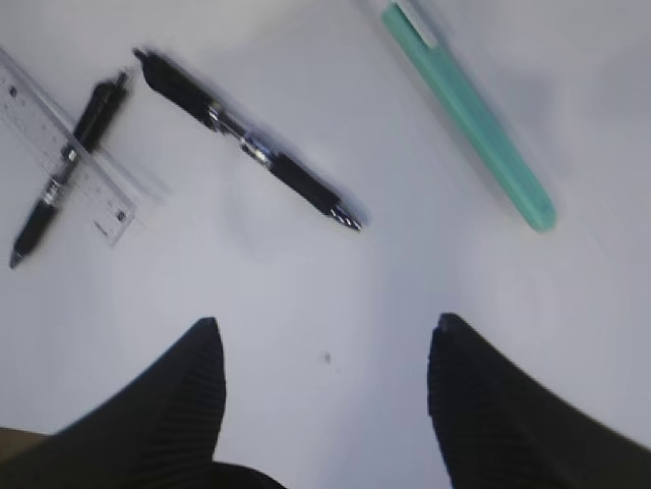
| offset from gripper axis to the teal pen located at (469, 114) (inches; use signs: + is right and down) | (2.6, -1.1) |
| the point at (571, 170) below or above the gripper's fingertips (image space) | above |
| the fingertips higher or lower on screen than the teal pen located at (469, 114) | lower |
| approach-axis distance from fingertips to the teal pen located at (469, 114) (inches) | 4.6 |
